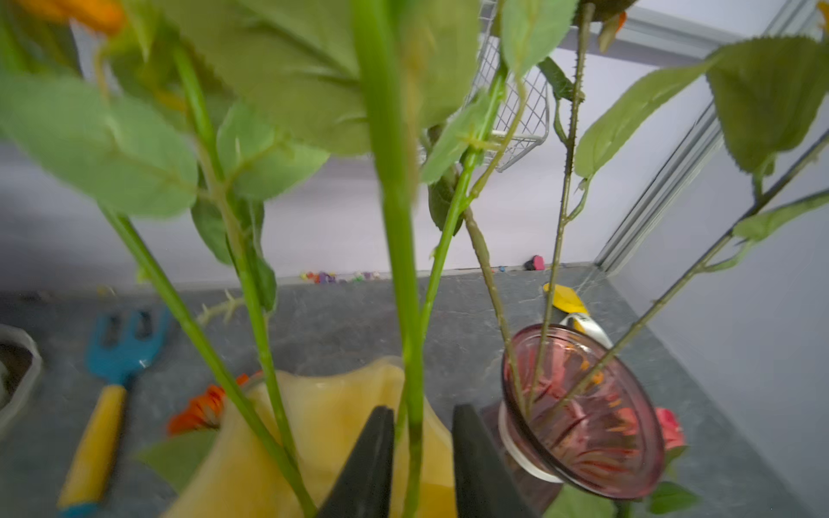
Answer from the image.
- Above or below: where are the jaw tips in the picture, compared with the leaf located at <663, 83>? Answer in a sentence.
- The jaw tips appear below the leaf located at <663, 83> in the picture.
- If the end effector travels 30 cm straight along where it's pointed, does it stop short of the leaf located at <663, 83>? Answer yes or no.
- No
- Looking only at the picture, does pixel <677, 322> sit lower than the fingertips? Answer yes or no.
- No.
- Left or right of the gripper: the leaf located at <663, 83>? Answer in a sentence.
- Relative to my fingers, the leaf located at <663, 83> is on my right.
